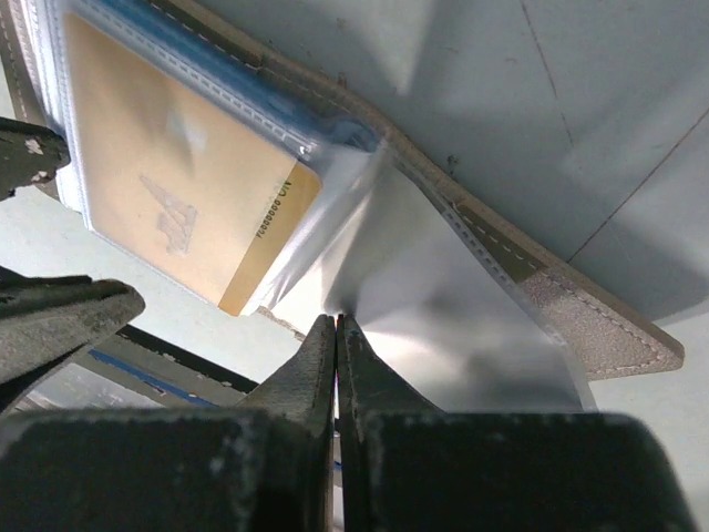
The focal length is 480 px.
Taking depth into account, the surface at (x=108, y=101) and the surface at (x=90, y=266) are 131 millimetres apart.
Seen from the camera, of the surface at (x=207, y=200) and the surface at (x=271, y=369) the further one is the surface at (x=271, y=369).
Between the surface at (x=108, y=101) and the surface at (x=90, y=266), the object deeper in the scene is the surface at (x=90, y=266).
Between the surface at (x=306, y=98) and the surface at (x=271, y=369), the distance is 160 millimetres.
